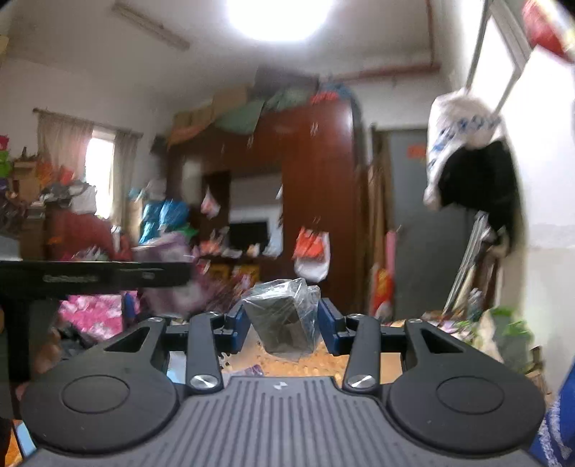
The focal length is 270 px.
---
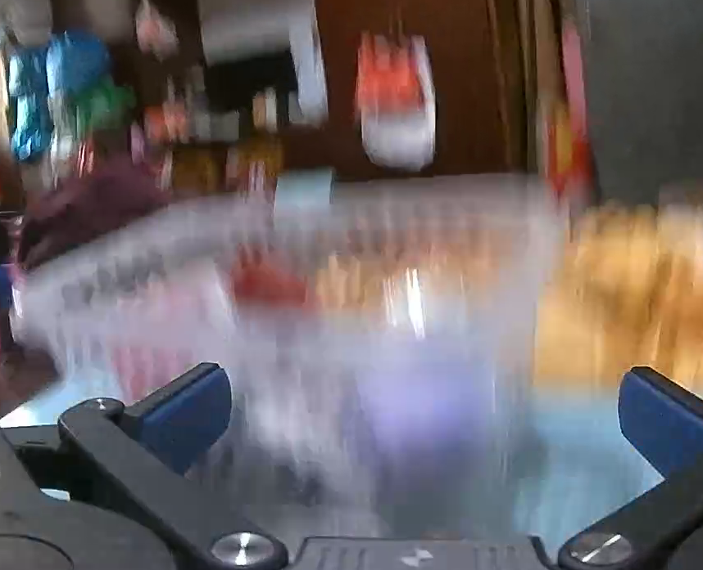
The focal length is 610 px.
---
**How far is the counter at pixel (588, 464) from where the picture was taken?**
About 0.30m

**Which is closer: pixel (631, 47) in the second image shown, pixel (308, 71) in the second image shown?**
Pixel (631, 47) in the second image shown

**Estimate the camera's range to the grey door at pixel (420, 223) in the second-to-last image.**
About 2.43m

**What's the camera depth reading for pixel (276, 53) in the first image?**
About 2.75m

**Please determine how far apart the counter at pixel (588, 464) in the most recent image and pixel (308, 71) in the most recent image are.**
About 3.02m

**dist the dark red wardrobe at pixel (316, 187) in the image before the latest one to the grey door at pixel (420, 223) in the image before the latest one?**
About 1.11m

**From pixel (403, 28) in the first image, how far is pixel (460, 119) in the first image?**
About 1.91m

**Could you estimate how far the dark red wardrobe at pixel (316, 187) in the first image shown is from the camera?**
About 2.61m

